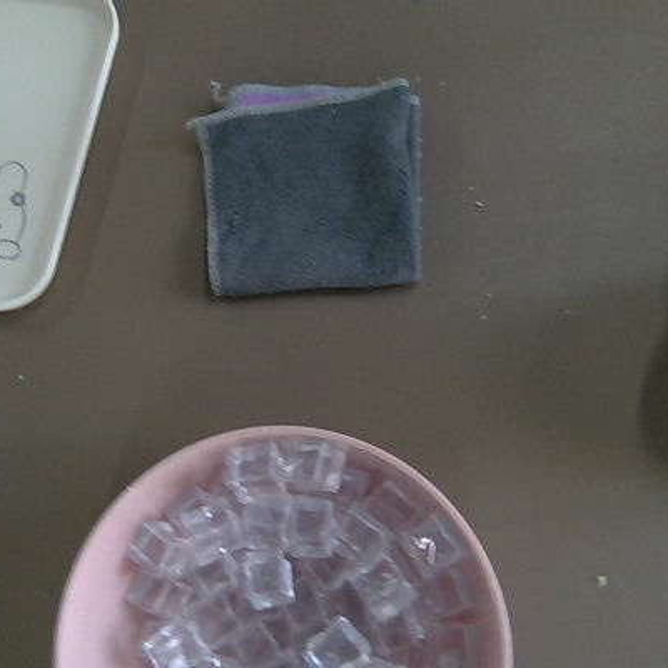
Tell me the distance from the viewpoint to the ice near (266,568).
14.6 inches
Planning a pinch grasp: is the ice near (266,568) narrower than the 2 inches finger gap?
yes
